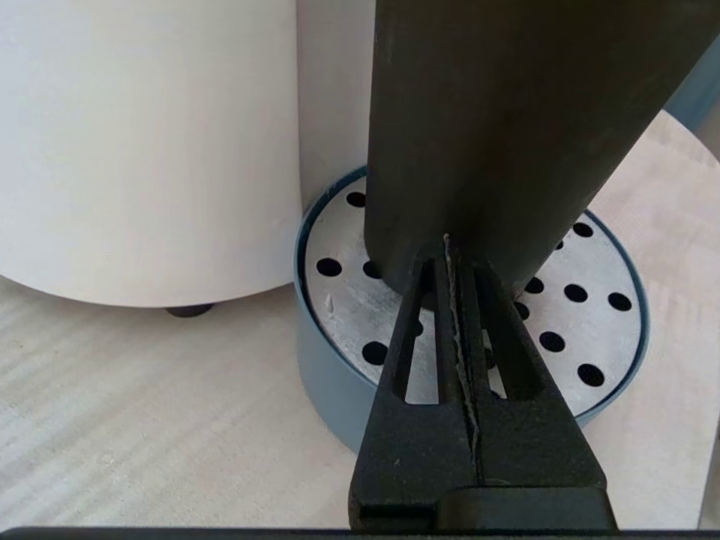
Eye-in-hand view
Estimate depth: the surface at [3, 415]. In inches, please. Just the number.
7.0
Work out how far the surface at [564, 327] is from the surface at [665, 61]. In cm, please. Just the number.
9.4
